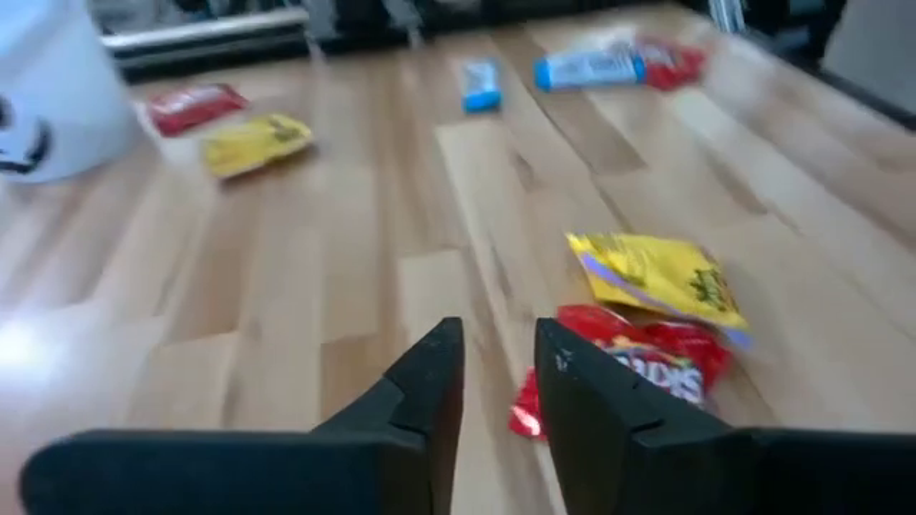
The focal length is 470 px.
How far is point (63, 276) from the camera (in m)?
0.282
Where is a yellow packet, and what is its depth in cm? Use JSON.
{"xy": [656, 273], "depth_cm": 21.1}
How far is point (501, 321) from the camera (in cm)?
23.2
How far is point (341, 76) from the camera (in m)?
0.462
